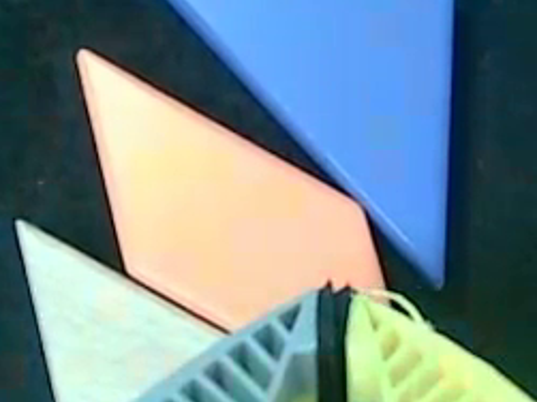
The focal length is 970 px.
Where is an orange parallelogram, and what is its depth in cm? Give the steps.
Position in the image: (229, 232)
Opposite edges: (161, 291), (245, 142)
Span in the image = sqrt((245 - 161)^2 + (291 - 142)^2) = 171 px
Real span: about 2.5 cm
Distance from the camera = focal length * real span / span in the image = 970 * 2.5 / 171 = 14.2 cm
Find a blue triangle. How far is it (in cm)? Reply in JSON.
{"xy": [345, 50], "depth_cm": 14.6}
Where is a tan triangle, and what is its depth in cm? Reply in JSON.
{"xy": [112, 334], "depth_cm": 14.0}
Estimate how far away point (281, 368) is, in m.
0.111
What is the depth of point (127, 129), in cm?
14.3
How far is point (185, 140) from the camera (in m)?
0.143
